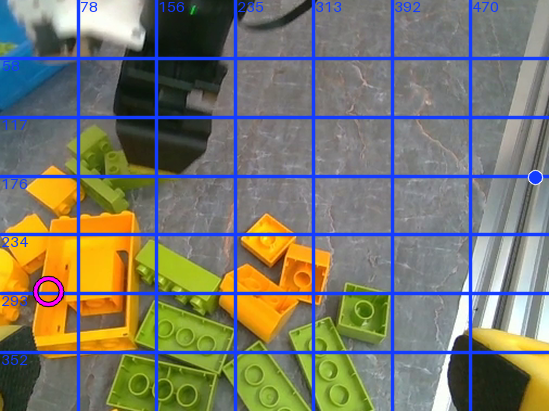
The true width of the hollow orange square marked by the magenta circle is 6.9 centimetres.
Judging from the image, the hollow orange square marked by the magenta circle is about 10.2 centimetres long.
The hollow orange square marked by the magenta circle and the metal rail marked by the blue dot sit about 41.6 centimetres from each other.
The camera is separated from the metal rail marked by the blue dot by 37.7 centimetres.
